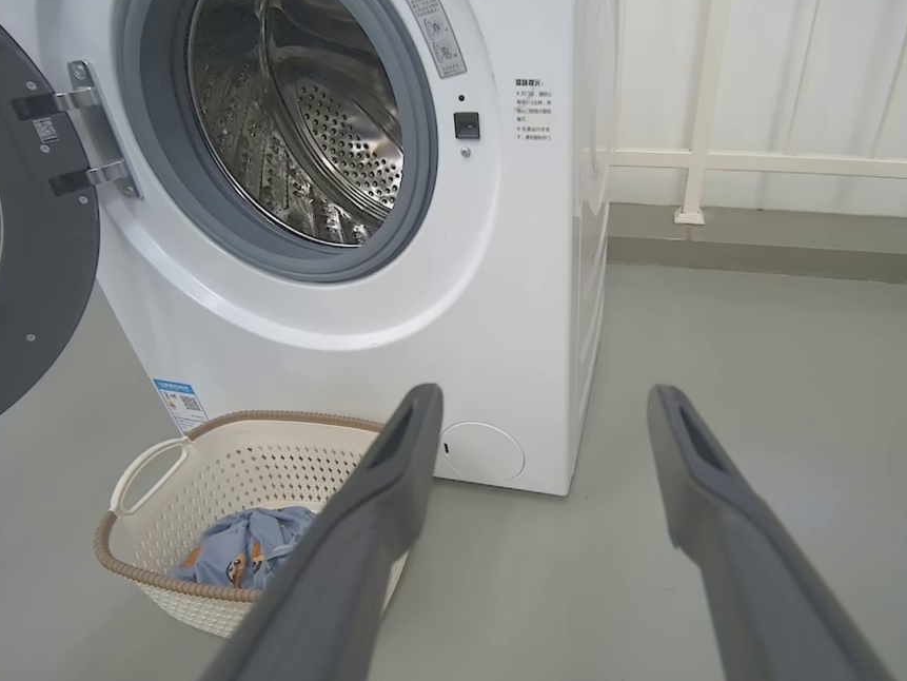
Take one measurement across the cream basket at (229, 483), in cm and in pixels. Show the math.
True span ≈ 22.7 cm
Endpoints: (147, 594), (283, 411)
Span in the image = √((283 - 147)² + (594 - 411)²) = 228 px
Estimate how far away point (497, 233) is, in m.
0.469
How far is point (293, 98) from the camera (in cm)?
78.8
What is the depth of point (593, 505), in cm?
64.7
